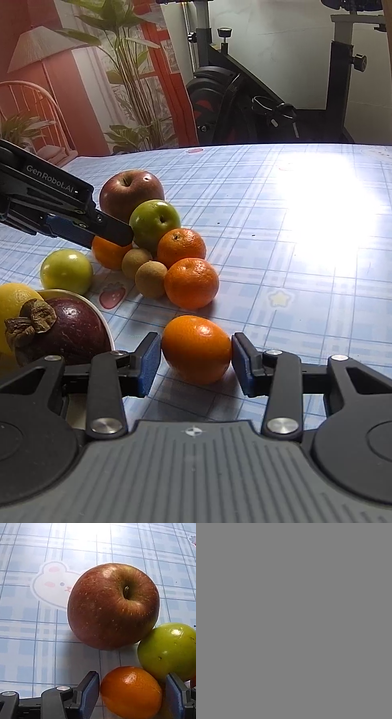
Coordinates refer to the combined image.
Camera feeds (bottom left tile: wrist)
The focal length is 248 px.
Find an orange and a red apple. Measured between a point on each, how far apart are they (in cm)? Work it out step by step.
Orange: at (130, 693), depth ≈ 15.5 cm
Red apple: at (113, 606), depth ≈ 15.2 cm
Offset in the image plane ≈ 5.6 cm
Depth offset = 15.5 - 15.2 = 0.3 cm
Total distance = √(offset in the image plane² + depth offset²) = √(5.6² + 0.3²) = 5.6 cm
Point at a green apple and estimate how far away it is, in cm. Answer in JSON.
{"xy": [170, 653], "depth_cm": 16.7}
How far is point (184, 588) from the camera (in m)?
0.257
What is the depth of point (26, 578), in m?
0.206
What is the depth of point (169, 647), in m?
0.167
